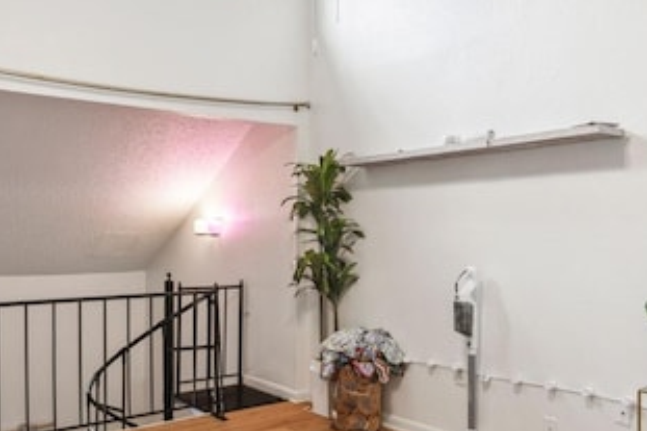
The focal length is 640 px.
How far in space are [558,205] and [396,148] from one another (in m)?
1.27

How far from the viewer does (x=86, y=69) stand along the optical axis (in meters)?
4.15

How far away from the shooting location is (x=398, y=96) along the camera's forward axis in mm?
4522

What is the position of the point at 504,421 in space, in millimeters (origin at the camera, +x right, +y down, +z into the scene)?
(1092, 1250, 3869)

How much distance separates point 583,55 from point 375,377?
2.39m

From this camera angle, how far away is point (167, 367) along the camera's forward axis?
4759 mm

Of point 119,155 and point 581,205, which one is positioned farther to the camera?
point 119,155

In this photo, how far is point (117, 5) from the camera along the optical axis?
4290 mm

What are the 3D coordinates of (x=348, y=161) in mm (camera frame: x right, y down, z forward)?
(179, -394, 4703)

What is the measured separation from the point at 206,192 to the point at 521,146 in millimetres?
3311

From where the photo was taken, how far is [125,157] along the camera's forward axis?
5196 millimetres

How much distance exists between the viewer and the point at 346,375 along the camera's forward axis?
4.43 metres

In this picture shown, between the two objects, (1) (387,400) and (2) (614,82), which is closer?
(2) (614,82)

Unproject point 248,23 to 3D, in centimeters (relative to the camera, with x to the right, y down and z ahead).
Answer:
(-59, -148, 496)

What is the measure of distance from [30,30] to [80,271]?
2830 millimetres

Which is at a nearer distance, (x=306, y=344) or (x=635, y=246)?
(x=635, y=246)

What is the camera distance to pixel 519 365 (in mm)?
3798

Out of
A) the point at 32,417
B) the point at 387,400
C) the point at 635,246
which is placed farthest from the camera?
the point at 32,417

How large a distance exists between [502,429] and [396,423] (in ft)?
2.90

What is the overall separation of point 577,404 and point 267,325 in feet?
9.45

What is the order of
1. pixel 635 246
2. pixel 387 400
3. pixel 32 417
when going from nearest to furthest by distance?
pixel 635 246 → pixel 387 400 → pixel 32 417

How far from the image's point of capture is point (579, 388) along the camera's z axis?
3527 millimetres

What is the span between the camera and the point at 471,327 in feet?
12.7
